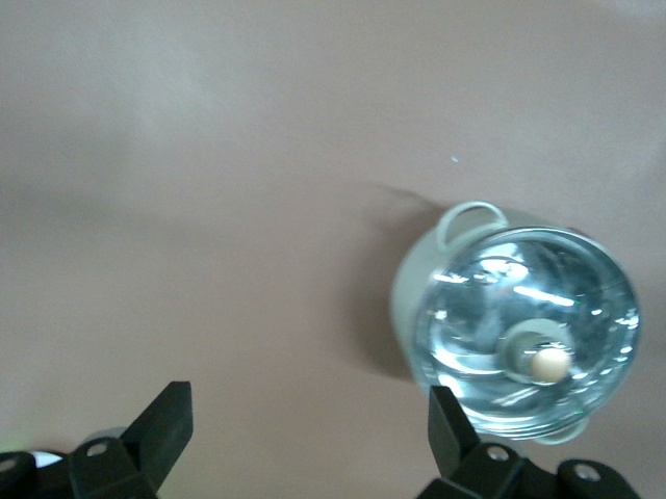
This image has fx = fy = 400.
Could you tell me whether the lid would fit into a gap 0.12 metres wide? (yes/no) No.
